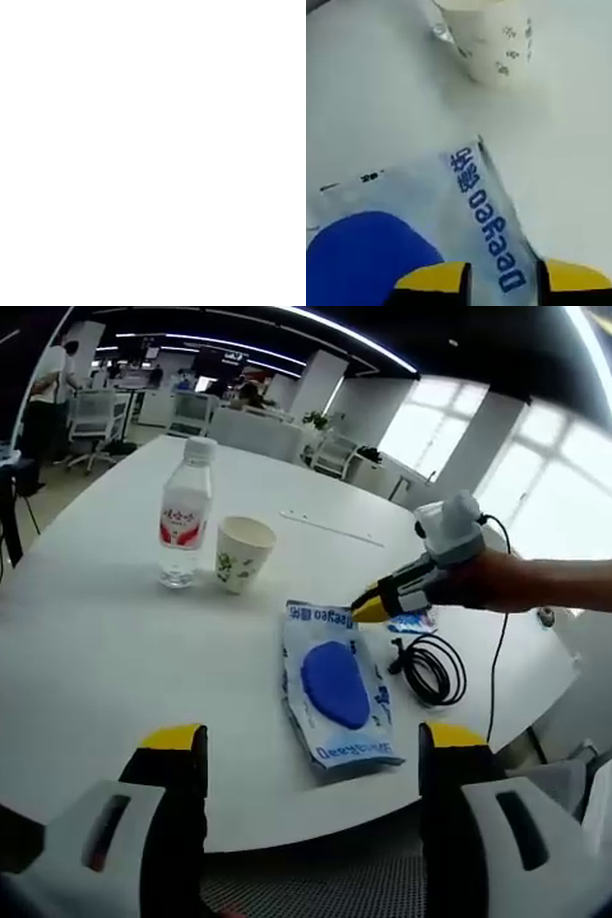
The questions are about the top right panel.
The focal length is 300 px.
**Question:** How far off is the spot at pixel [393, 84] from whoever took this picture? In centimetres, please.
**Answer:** Around 25.7 cm

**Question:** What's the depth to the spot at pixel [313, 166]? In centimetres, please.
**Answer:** Around 23.4 cm

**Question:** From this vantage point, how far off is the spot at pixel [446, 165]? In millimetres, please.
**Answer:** Around 185 mm

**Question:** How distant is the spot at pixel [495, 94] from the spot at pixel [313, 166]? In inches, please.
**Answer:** Around 6.5 in

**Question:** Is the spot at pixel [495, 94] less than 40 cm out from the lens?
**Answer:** Yes

